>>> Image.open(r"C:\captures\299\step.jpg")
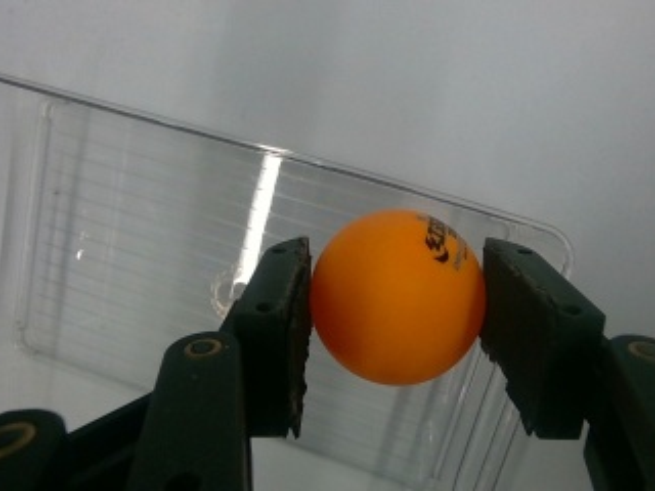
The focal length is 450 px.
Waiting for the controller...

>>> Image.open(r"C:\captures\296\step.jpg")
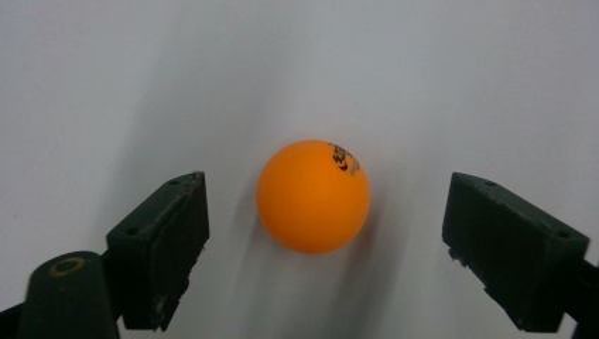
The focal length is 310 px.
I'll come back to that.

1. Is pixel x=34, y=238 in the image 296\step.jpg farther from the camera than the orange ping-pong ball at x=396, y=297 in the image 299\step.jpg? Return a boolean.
True
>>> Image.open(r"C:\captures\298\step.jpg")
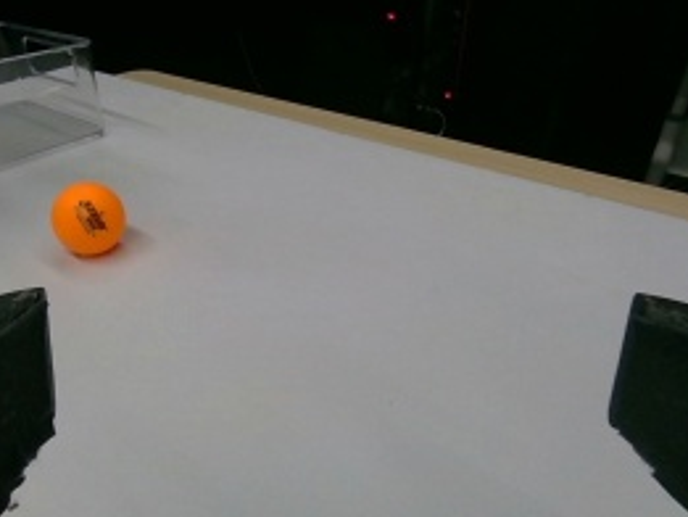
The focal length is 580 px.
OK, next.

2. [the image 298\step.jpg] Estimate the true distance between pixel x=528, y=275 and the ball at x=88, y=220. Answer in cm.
Approximately 23.6 centimetres
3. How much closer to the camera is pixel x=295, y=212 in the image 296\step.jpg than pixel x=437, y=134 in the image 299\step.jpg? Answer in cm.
10.6 centimetres
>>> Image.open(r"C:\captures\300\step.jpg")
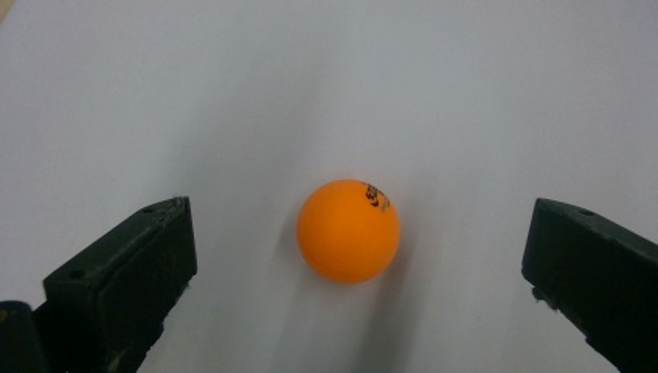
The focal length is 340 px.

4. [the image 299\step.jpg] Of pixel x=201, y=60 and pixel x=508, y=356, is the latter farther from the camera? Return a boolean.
False
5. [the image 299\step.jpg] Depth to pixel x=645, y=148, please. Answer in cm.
Approximately 18.5 centimetres
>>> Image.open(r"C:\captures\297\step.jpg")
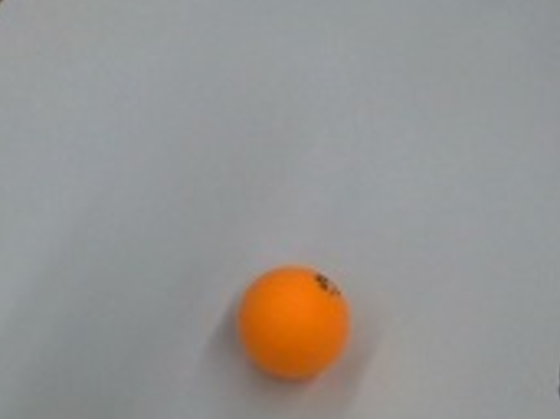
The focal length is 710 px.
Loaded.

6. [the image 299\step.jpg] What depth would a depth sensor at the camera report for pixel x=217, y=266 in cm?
Approximately 24.4 centimetres
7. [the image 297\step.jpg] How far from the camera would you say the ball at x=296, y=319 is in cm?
Approximately 25.3 centimetres
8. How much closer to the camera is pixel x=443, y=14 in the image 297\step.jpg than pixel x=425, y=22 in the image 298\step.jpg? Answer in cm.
129.6 centimetres
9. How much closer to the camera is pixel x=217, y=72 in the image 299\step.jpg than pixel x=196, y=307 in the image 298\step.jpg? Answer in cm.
5.1 centimetres
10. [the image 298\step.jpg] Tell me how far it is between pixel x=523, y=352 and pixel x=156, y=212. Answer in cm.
Approximately 23.5 centimetres
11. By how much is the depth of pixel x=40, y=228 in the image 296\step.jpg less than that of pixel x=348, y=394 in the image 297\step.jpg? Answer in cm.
12.8 centimetres
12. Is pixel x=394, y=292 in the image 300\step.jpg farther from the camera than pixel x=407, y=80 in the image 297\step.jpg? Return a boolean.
False
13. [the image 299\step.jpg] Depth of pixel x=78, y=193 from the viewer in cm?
Approximately 25.8 centimetres
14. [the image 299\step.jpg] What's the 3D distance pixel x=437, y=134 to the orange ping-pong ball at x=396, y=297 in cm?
Approximately 14.7 centimetres
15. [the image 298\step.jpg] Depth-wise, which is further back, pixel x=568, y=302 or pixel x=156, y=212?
Pixel x=156, y=212
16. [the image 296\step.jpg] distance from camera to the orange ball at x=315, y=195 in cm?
Approximately 10.0 centimetres
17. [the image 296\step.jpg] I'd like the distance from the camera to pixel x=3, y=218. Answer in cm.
Approximately 15.1 centimetres
